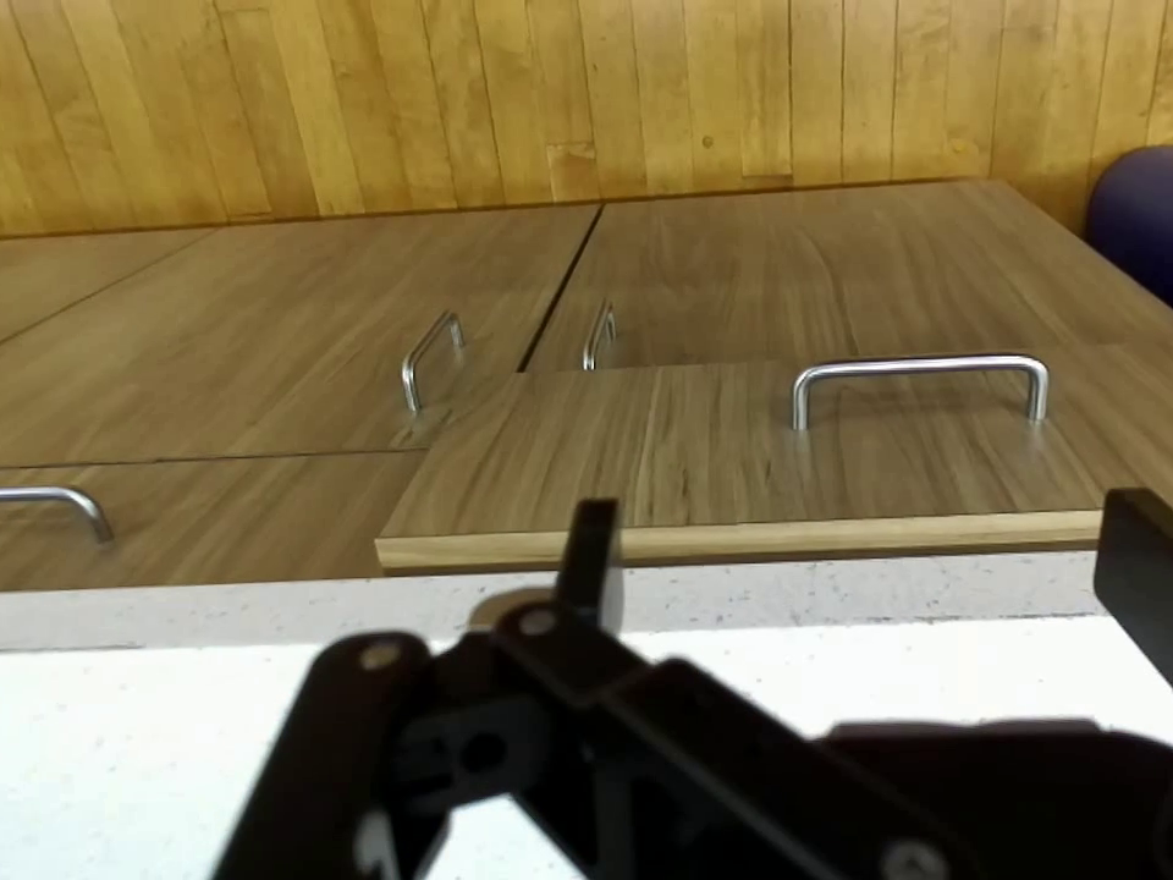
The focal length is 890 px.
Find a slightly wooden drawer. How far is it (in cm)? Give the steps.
Position in the image: (920, 267)
Opposite edges: (565, 291), (1103, 258)
Size in the image = √((1103 − 565)² + (291 − 258)²) = 539 px
True size ≈ 43.1 cm
Distance from the camera = focal length × true size / size in the image = 890 × 43.1 / 539 = 71.2 cm
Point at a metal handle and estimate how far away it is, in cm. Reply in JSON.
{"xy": [974, 362], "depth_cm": 37.4}
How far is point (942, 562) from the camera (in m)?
0.314
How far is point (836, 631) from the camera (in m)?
0.290
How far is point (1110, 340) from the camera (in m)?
0.561
